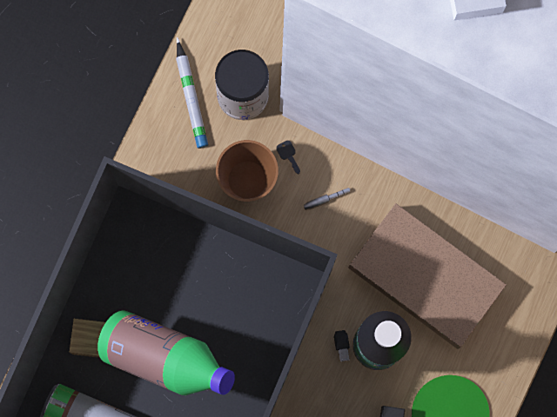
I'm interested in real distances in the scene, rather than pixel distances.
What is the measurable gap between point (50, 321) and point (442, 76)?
69.2cm

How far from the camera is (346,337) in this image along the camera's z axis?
7.311ft

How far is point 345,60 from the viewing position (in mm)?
1837

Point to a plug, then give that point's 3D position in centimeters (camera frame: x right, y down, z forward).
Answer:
(325, 199), at (5.9, -1.2, 225.4)

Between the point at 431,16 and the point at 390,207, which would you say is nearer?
the point at 431,16

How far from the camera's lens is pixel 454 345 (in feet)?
7.293

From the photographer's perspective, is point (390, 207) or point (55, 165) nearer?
point (390, 207)

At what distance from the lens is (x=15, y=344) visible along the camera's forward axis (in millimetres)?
3027

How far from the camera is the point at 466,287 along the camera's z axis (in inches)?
87.13

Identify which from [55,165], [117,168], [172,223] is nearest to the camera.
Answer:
[117,168]

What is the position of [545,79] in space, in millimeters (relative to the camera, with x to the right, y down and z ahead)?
(254, -123, 1684)

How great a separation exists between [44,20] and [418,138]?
1.258m

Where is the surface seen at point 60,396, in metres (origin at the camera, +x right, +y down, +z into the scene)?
(-0.268, 0.231, 2.173)

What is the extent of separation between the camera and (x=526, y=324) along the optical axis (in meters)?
2.244

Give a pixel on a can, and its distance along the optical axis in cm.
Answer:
(242,84), 216.1 cm

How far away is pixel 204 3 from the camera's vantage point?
2.302 meters

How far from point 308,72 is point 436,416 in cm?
51.0

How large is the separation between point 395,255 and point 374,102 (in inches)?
12.70

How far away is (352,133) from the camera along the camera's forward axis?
216.9 cm
